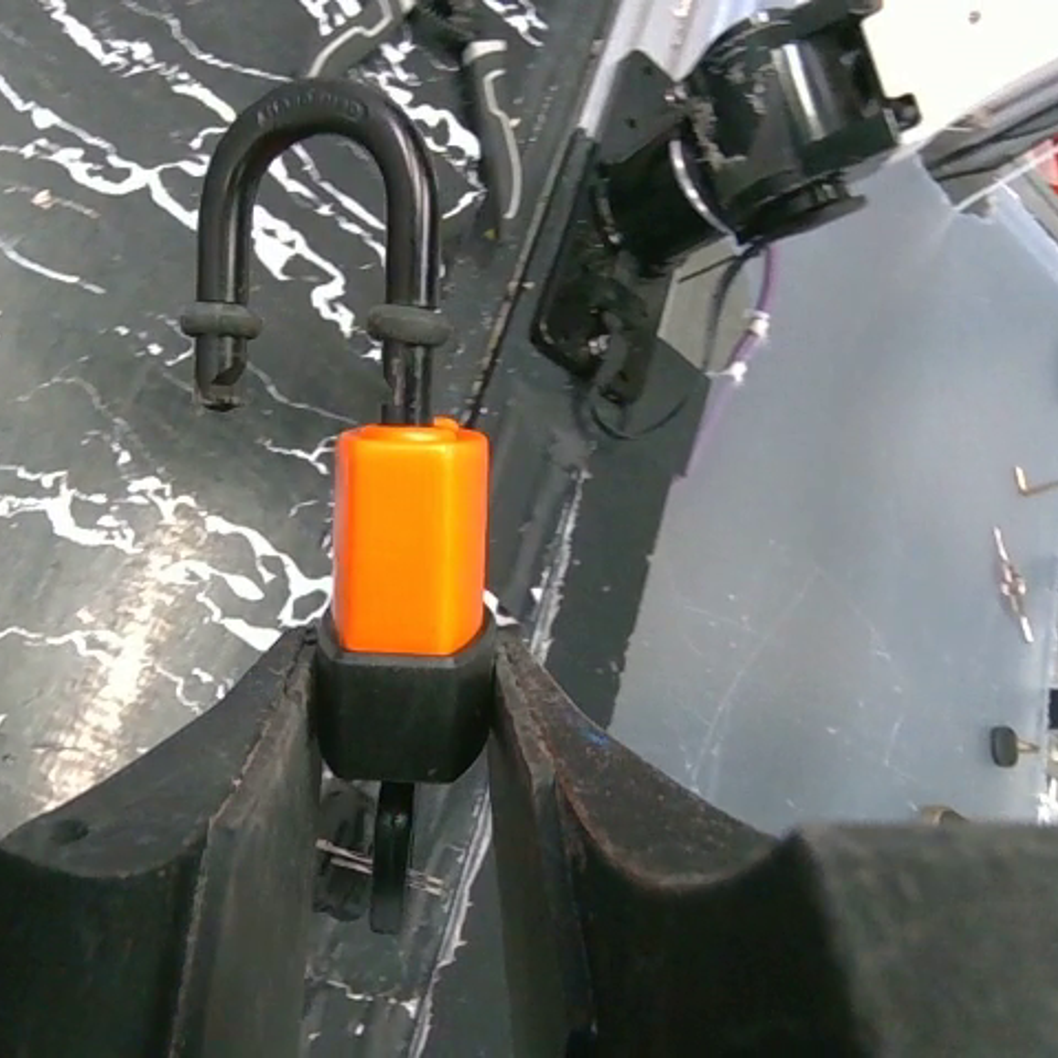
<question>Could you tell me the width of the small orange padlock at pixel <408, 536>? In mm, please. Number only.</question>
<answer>18</answer>
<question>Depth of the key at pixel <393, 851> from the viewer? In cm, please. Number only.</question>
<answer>12.5</answer>
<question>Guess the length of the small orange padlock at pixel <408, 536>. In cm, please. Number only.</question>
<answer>2.7</answer>
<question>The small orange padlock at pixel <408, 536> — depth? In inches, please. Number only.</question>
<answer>4.3</answer>
